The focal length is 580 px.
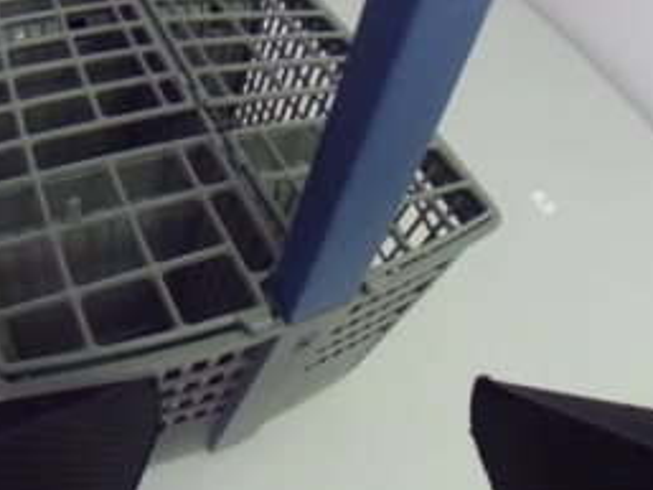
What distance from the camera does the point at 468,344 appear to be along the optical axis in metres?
0.296

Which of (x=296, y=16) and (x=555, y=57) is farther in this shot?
(x=555, y=57)

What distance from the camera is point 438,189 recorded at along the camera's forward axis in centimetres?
17.7

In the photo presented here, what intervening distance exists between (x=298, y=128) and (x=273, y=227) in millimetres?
45

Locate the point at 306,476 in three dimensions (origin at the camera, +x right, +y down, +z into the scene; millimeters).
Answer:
(-8, 96, 228)

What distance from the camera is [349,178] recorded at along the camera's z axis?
0.101 metres

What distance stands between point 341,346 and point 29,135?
0.363 feet

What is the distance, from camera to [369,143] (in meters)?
0.095

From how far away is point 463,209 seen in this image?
0.180 metres

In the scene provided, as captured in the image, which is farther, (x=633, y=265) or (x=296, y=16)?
(x=633, y=265)

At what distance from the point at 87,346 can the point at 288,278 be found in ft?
0.151

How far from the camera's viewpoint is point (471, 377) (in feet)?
0.933

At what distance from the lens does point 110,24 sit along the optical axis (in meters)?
0.172

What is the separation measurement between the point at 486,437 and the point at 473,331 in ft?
0.696

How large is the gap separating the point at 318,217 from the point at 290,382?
0.276ft

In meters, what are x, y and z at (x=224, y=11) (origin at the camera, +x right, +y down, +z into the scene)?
(-0.036, -0.083, 0.192)

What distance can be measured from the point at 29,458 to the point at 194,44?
0.143m

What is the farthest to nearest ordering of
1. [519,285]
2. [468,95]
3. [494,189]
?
1. [468,95]
2. [494,189]
3. [519,285]

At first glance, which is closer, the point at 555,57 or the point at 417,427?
the point at 417,427

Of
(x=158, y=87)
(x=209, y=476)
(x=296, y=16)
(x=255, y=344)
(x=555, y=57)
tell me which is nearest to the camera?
(x=255, y=344)

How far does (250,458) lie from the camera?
0.737ft

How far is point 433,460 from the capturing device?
249 millimetres

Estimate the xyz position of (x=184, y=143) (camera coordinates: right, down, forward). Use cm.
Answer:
(-3.7, -2.6, 14.5)
